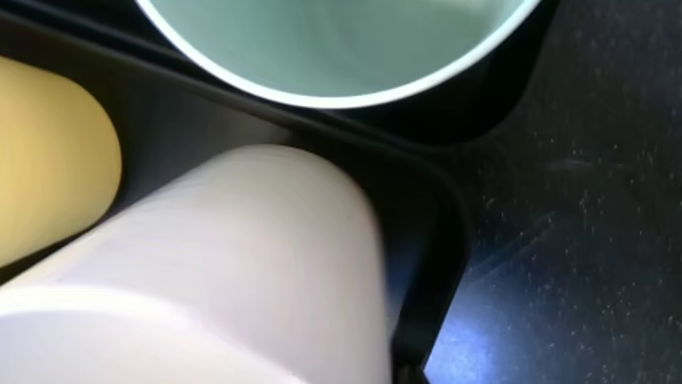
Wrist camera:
Checking: how far is the mint cup located at (x=343, y=16) from my camera right now, in mm? No need to be exact. Number only. Write 'missing' for anything that's not in the picture.
152

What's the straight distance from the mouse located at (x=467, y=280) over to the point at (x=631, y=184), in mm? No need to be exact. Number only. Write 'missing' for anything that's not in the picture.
missing

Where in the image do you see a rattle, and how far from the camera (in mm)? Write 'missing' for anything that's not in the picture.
missing

